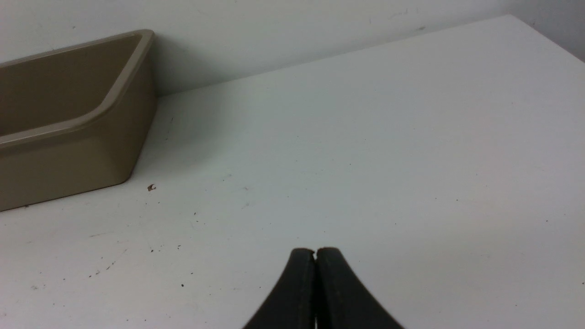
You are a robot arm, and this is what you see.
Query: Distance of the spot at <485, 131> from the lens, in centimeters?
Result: 37.1 cm, roughly.
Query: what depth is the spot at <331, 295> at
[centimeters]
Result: The spot at <331, 295> sits about 8.9 cm away.
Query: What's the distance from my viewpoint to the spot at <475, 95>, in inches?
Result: That's 16.5 in.
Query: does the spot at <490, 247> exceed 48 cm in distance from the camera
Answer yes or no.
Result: no
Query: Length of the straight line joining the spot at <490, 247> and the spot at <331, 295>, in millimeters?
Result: I'd say 225 mm.
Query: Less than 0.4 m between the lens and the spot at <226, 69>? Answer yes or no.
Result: no
